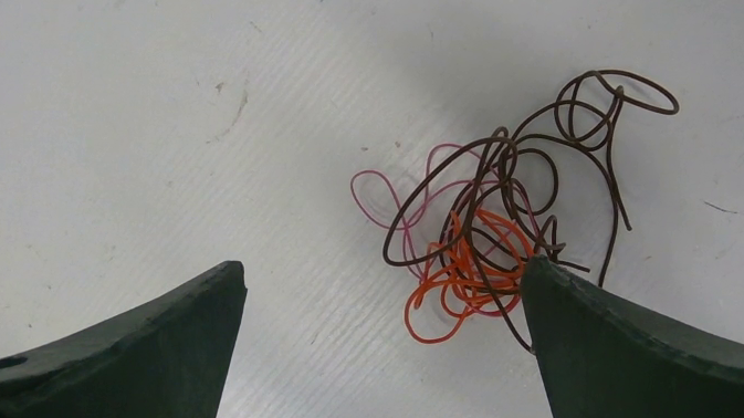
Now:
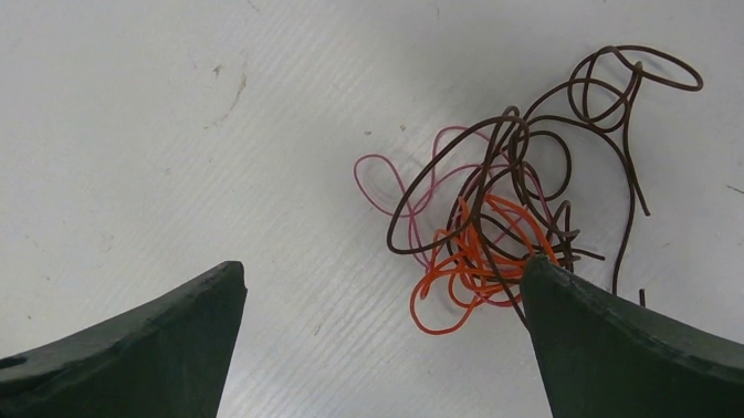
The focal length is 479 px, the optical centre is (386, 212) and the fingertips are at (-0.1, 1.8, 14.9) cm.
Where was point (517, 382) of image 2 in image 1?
[508, 388]
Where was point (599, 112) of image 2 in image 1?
[584, 132]
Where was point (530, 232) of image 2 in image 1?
[519, 244]
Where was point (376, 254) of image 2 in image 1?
[371, 266]
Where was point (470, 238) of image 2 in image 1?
[462, 250]
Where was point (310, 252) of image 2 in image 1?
[307, 263]
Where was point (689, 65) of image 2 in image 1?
[666, 90]
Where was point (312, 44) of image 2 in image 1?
[311, 64]
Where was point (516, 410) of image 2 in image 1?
[506, 416]
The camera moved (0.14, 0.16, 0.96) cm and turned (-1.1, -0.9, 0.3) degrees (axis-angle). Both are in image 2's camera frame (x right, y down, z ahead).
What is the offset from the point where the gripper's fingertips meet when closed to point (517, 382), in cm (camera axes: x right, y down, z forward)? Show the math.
Same point in image 1: (508, 388)
Lens distortion: small
Without the rotation = (508, 388) rotated by (1.1, 0.9, -0.3) degrees = (516, 378)
Parallax in y = 378 - 382 = -4 px, too small to triangulate
Estimated depth ≈ 22.3 cm
Right of the camera = (x - centre x) * depth / focal length = (517 - 386) * 22.3 / 479 = 6.1 cm
Down from the camera = (y - centre y) * depth / focal length = (382 - 212) * 22.3 / 479 = 7.9 cm
From the fingertips = (right, down, depth) - fingertips = (6.1, 7.9, 22.3) - (-0.1, 1.8, 14.9) = (6.2, 6.1, 7.4) cm
If I closed now, would that point be between the fingertips? no
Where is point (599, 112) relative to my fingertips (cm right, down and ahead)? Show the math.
Same point in image 1: (584, 132)
Lens distortion: small
Without the rotation = (584, 132) rotated by (1.1, 0.9, -0.3) degrees = (593, 121)
Parallax in y = 121 - 112 = 9 px, too small to triangulate
Estimated depth ≈ 20.5 cm
Right of the camera = (x - centre x) * depth / focal length = (599 - 386) * 20.5 / 479 = 9.1 cm
Down from the camera = (y - centre y) * depth / focal length = (112 - 212) * 20.5 / 479 = -4.3 cm
From the fingertips = (right, down, depth) - fingertips = (9.1, -4.3, 20.5) - (-0.1, 1.8, 14.9) = (9.2, -6.1, 5.6) cm
If I closed now, would that point be between the fingertips? no
